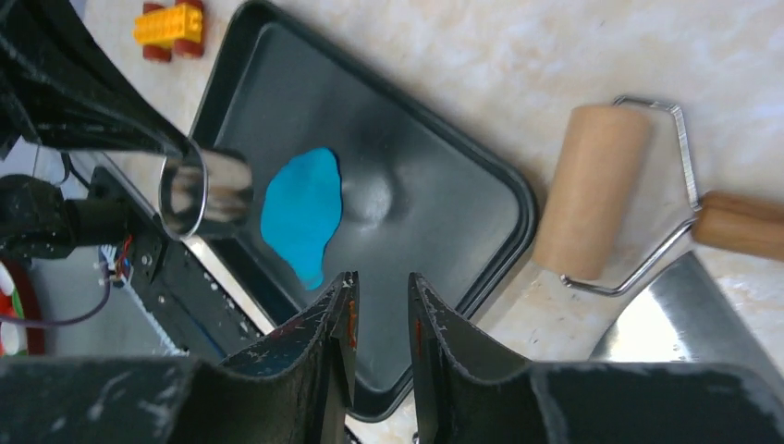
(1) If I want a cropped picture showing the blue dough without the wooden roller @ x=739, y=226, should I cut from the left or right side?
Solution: right
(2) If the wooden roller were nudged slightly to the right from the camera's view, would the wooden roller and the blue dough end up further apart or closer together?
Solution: further apart
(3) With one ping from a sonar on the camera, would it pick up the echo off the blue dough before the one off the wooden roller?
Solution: no
